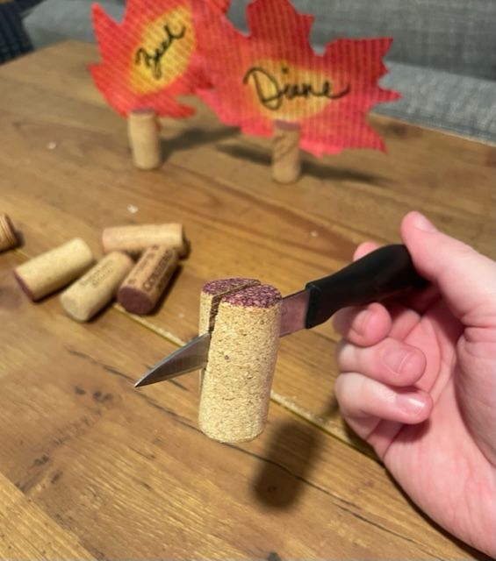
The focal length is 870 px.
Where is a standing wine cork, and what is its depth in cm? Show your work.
Location: (240, 364)
Endpoints: (225, 441), (258, 285)
Apparent span = sqrt((258 - 225)^2 + (441 - 285)^2) = 159 px
True span: about 4.4 cm
Depth = focal length * true span / apparent span = 870 * 4.4 / 159 = 24.1 cm
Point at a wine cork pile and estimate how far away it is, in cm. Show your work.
Location: (107, 274)
Endpoints: (14, 274), (186, 255)
Apparent span = sqrt((186 - 14)^2 + (274 - 255)^2) = 173 px
True span: about 6.8 cm
Depth = focal length * true span / apparent span = 870 * 6.8 / 173 = 34.2 cm
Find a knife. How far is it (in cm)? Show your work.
Location: (313, 304)
Endpoints: (134, 386), (411, 262)
Apparent span = sqrt((411 - 134)^2 + (386 - 262)^2) = 303 px
True span: about 9.4 cm
Depth = focal length * true span / apparent span = 870 * 9.4 / 303 = 27.0 cm
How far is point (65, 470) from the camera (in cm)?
27.9
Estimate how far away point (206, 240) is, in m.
0.374
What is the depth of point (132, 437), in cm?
28.8
